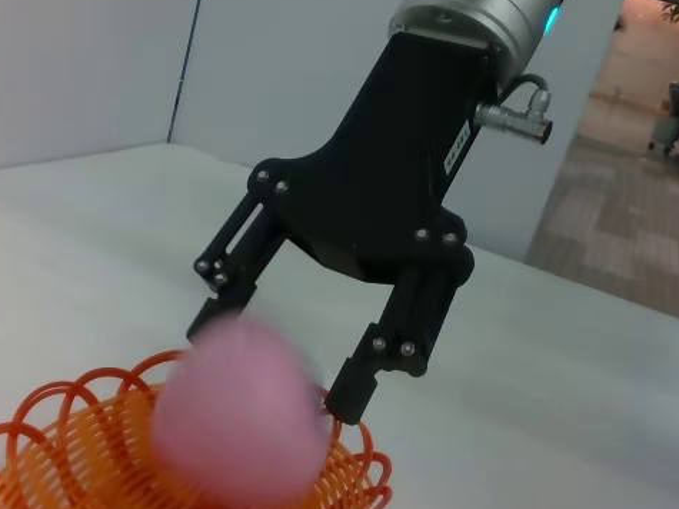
distance from camera to pixel (233, 56): 0.821m
spatial distance pixel (663, 47) to pixel (233, 56): 3.789m
nearer the camera, pixel (588, 496) or pixel (663, 47): pixel (588, 496)
shallower of pixel (453, 369) and pixel (372, 246): pixel (372, 246)
